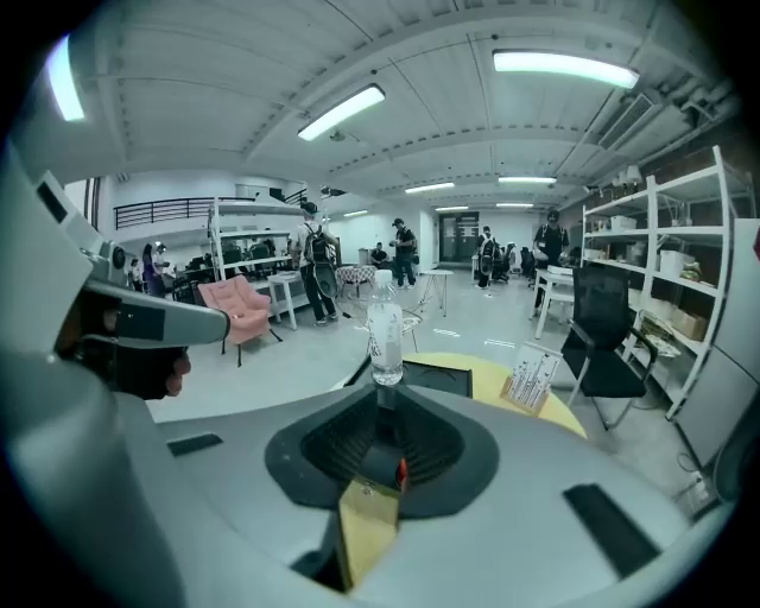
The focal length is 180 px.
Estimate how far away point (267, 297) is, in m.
1.938
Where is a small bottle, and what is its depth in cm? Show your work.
Position in the image: (384, 315)
Edge pixels: (369, 327), (401, 327)
Size in the image = 401 - 369 = 32 px
True size: about 5.7 cm
Distance from the camera = focal length * true size / size in the image = 180 * 5.7 / 32 = 32.1 cm
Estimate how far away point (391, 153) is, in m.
2.832
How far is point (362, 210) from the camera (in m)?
5.280
